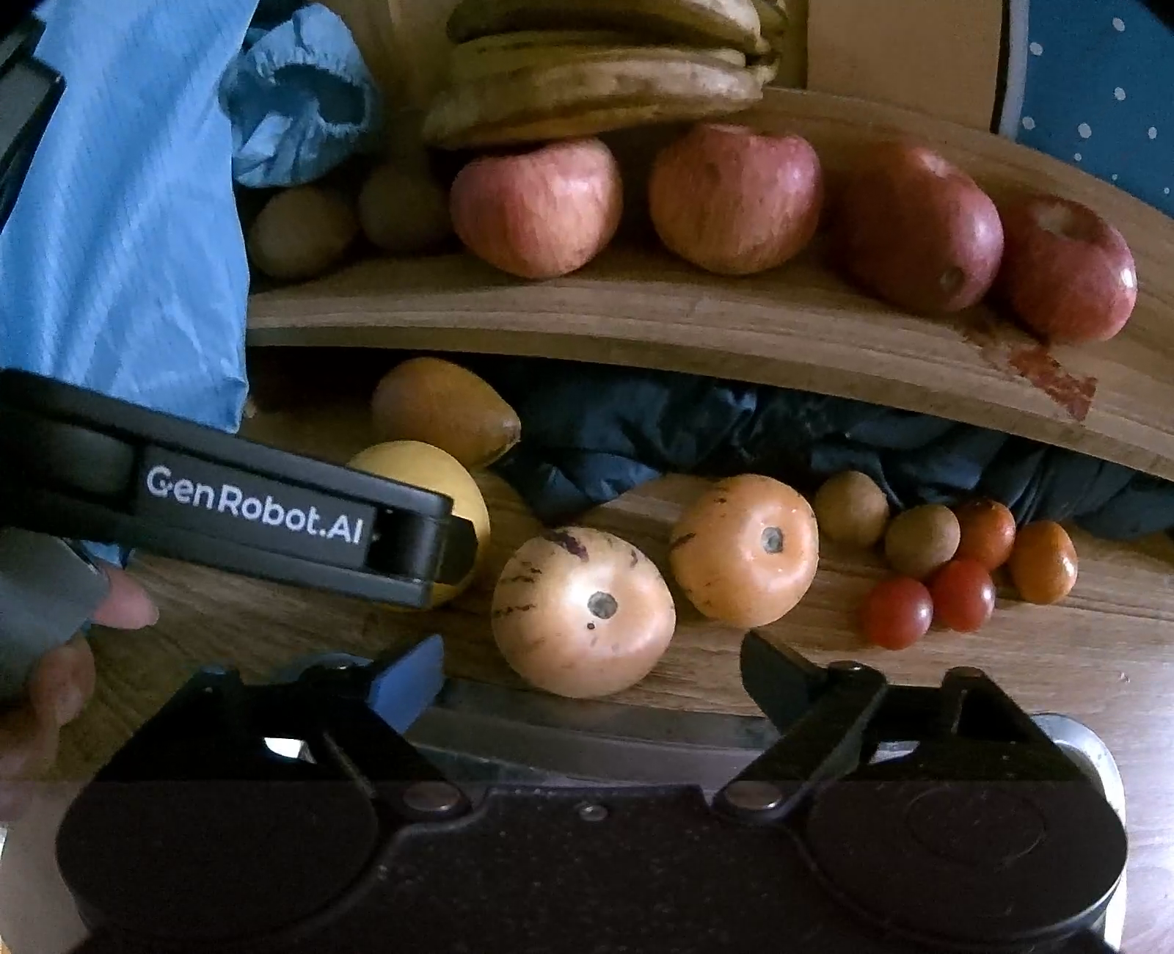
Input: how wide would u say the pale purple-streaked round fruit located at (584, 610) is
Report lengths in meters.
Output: 0.051 m
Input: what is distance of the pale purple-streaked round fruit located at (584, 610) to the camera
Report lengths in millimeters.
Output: 143 mm
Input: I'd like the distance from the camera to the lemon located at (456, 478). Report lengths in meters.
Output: 0.175 m
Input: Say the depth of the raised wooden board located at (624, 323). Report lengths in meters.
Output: 0.180 m
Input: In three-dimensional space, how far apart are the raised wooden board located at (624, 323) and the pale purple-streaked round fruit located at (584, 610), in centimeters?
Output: 9.7 cm
